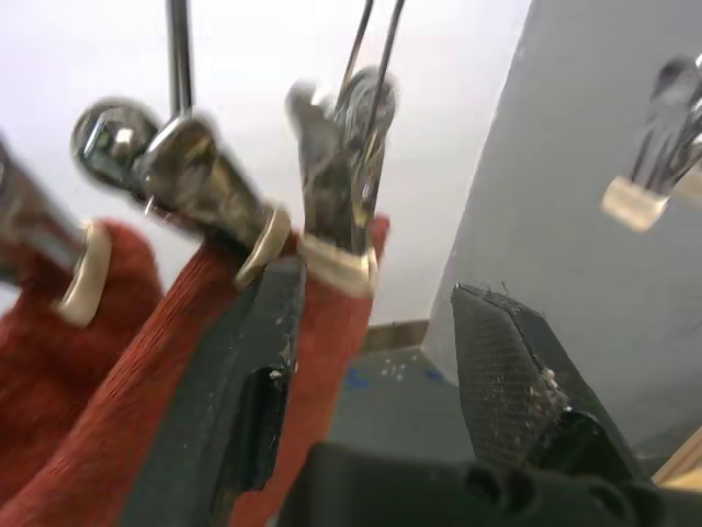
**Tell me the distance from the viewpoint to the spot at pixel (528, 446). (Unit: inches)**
The camera is 2.6 in from the spot at pixel (528, 446).

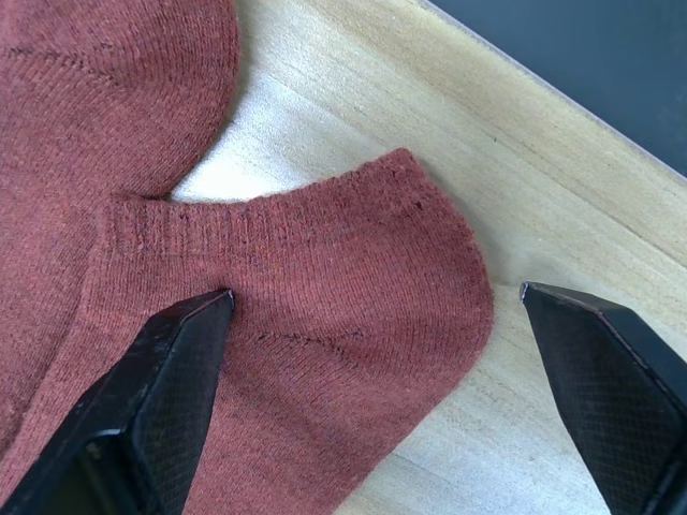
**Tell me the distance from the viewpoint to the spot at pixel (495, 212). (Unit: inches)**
The camera is 4.2 in from the spot at pixel (495, 212).

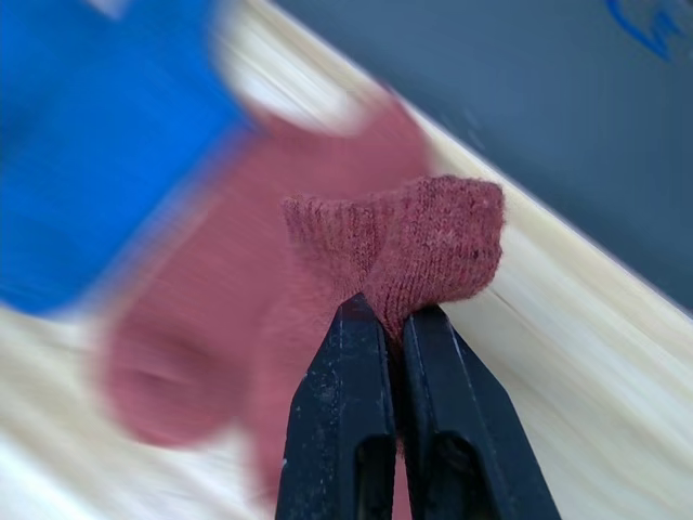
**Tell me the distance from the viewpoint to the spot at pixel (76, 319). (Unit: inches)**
The camera is 7.5 in from the spot at pixel (76, 319).

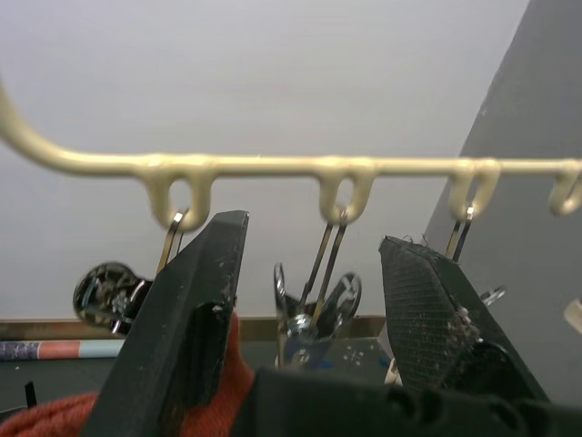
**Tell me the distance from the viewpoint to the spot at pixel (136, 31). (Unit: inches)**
The camera is 20.8 in from the spot at pixel (136, 31).

